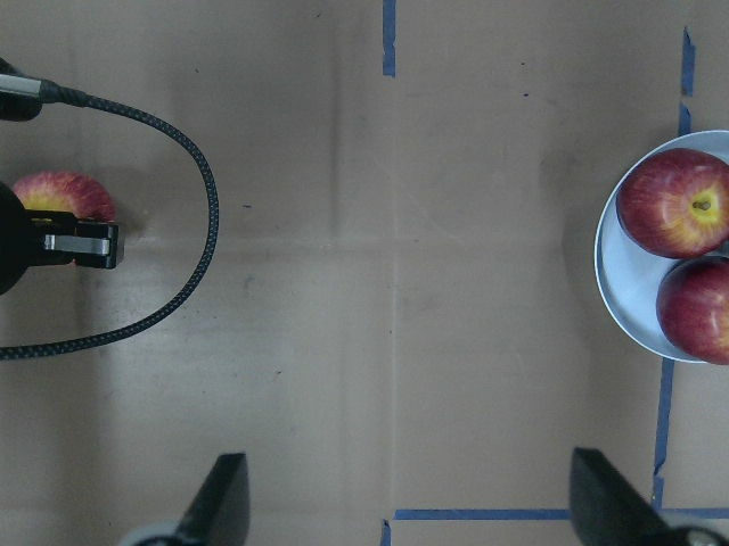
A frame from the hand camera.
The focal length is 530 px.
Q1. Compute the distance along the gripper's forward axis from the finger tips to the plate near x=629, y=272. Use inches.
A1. approx. 10.7 in

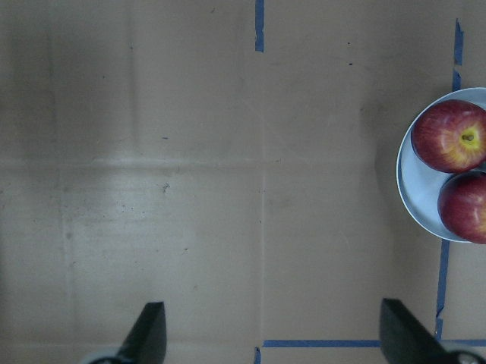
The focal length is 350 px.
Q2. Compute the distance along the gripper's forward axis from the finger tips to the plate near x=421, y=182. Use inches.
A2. approx. 10.7 in

